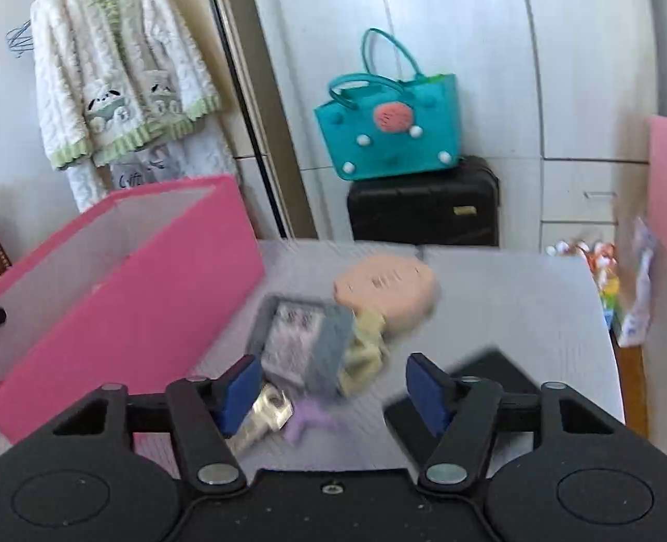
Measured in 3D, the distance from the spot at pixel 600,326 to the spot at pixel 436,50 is 33.1 inches.
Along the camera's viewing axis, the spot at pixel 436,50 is 32.7 inches out.
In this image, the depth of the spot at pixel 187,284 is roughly 11.5 inches.
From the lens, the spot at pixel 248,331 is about 12.8 inches away.
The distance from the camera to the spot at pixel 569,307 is 10.5 inches.
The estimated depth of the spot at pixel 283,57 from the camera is 38.1 inches.
